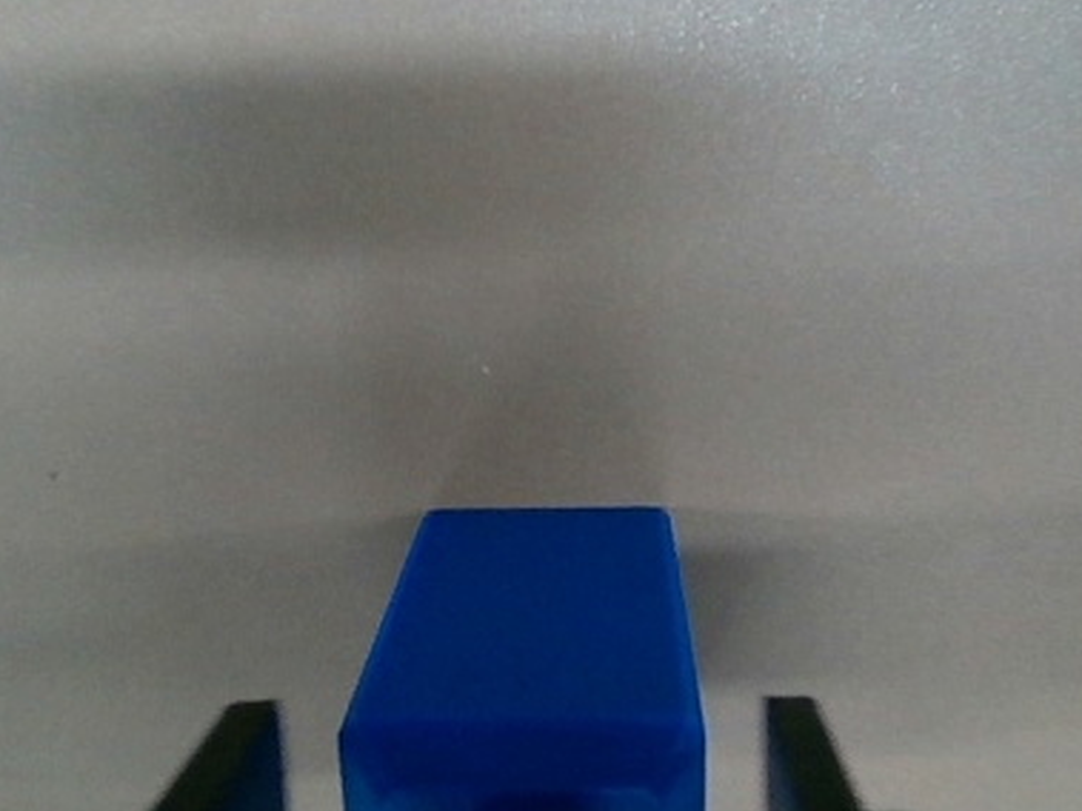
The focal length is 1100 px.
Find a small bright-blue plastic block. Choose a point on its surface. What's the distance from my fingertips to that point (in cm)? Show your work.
Where the fingertips would meet: pixel (531, 714), depth ≈ 15.5 cm
Small bright-blue plastic block: pixel (521, 735), depth ≈ 13.6 cm
Ahead = object depth - fingertip depth = 13.6 - 15.5 = -1.9 cm
Right of the fingertips ≈ 0.0 cm
Down from the fingertips ≈ -0.4 cm
Total distance = √(ahead² + right² + down²) = √((-1.9)² + 0.0² + (-0.4)²) = 1.9 cm
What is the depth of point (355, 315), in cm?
19.4
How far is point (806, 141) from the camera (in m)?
0.19
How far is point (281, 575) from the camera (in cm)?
20.4
